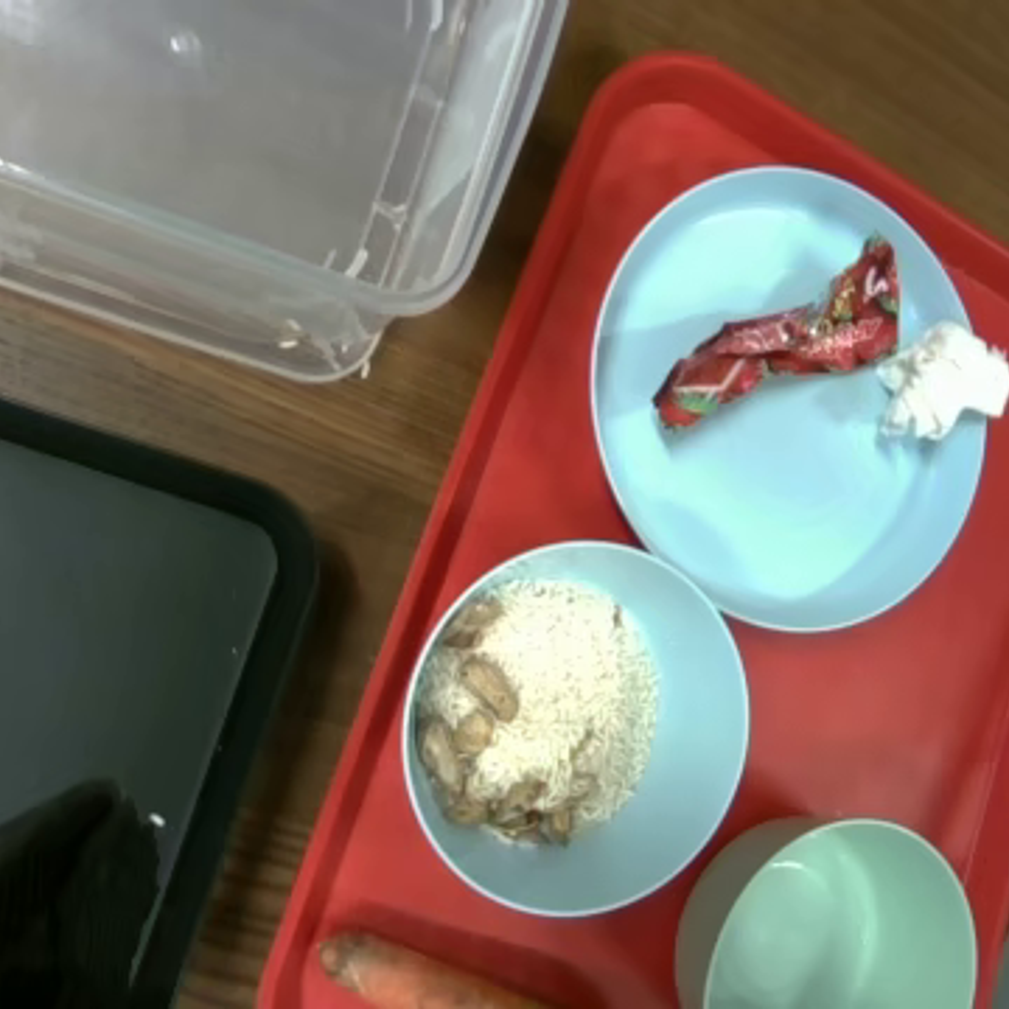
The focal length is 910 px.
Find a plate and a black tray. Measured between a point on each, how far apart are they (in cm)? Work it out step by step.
Plate: at (802, 508), depth ≈ 37.8 cm
Black tray: at (1, 598), depth ≈ 27.1 cm
Difference in the image plane ≈ 26.7 cm
Depth difference = 37.8 − 27.1 = 10.7 cm
Total distance = √(difference in the image plane² + depth difference²) = √(26.7² + 10.7²) = 28.8 cm
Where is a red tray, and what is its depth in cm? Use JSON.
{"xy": [909, 702], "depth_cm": 39.8}
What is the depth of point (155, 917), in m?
0.281
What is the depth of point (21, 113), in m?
0.282
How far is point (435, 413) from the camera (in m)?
0.327
